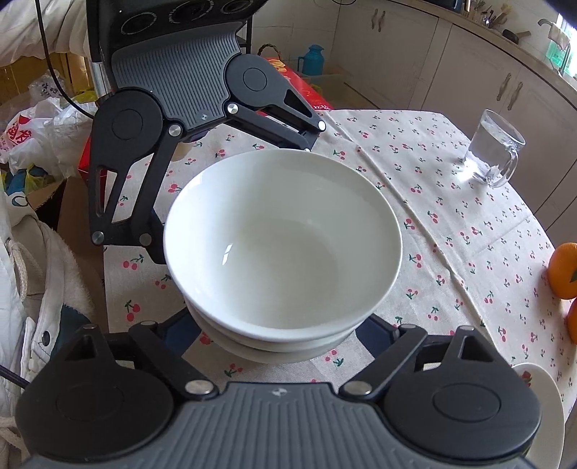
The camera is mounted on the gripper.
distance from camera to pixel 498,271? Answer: 23.3 centimetres
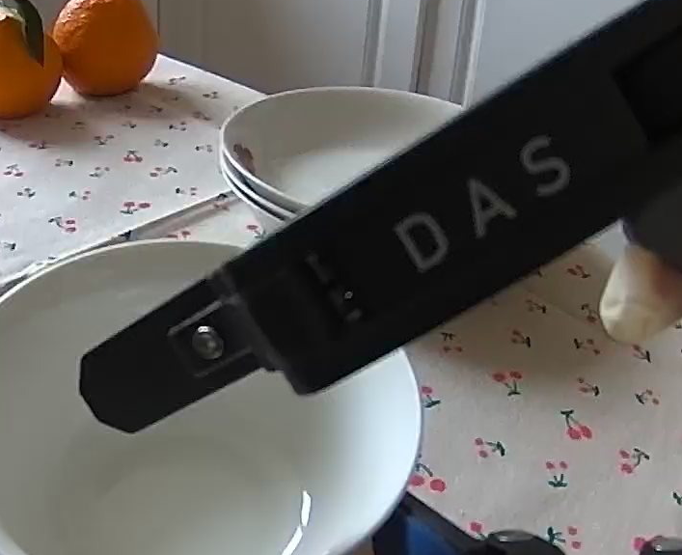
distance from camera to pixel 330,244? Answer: 7.9 centimetres
